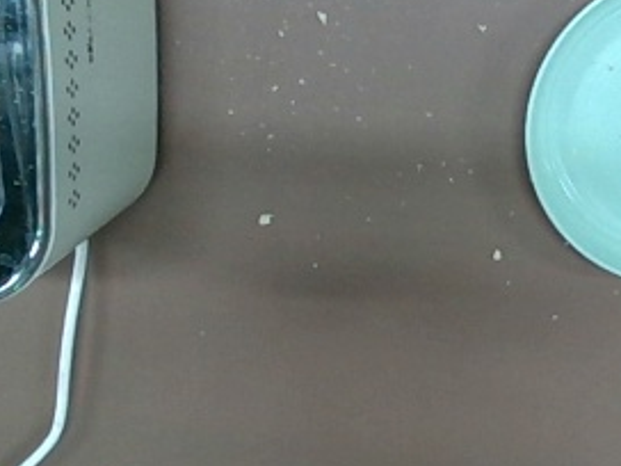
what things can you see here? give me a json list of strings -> ["toaster", "white cord", "green plate", "crumbs", "brown surface"]
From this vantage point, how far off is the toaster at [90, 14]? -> ~433 mm.
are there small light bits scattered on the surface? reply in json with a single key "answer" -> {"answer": "yes"}
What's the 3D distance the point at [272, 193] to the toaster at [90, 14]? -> ~181 mm.
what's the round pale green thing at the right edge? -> a plate or dish
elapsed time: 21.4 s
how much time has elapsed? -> 21.4 s
